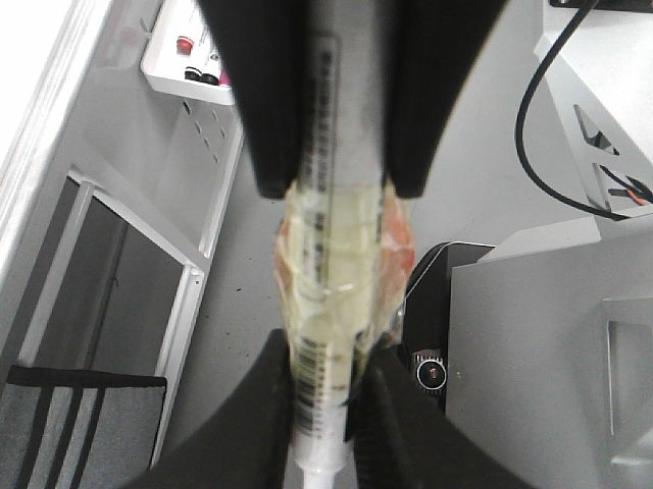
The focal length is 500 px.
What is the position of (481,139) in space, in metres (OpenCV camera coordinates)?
(0.357, -0.198, 1.171)

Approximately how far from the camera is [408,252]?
0.314 feet

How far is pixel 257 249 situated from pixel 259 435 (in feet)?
3.387

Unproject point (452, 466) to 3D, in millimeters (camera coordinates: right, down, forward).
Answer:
(16, 32, 66)

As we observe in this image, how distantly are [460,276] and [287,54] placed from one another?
81.6 cm

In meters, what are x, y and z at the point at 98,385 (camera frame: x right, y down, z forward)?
(-0.188, 0.133, 0.418)

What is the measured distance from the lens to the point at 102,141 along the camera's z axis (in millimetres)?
381

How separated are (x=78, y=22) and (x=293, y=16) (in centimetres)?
27.0

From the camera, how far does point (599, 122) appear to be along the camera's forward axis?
0.422 metres

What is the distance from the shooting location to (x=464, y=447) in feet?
0.233

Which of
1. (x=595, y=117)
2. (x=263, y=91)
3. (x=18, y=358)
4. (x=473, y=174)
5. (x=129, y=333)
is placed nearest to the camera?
(x=263, y=91)

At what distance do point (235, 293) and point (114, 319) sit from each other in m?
0.260

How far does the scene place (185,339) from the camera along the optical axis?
64.1cm

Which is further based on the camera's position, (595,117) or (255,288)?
(255,288)

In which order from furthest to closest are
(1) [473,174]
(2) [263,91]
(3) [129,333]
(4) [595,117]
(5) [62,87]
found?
1. (1) [473,174]
2. (3) [129,333]
3. (4) [595,117]
4. (5) [62,87]
5. (2) [263,91]

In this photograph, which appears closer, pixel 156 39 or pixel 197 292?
pixel 156 39

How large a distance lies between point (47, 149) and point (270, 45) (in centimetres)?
24.1

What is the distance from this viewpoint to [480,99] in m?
1.203

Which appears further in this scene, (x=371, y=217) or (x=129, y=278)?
(x=129, y=278)

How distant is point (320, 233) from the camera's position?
8.1 centimetres

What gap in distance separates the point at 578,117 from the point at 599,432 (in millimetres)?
296

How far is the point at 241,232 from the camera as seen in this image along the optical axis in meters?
1.107

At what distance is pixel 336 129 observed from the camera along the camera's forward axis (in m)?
0.072
